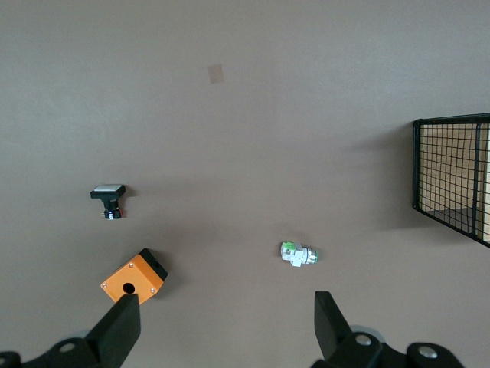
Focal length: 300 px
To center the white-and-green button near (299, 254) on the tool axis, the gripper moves 10.3 cm to the right and 8.8 cm down.
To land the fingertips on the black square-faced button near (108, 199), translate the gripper 23.5 cm to the left, 0.9 cm up and 35.8 cm forward.
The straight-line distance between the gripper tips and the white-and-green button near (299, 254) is 38.1 cm.
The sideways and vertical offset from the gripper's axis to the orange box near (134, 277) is 18.7 cm to the left and 12.4 cm down.
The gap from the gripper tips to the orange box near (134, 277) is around 40.8 cm.
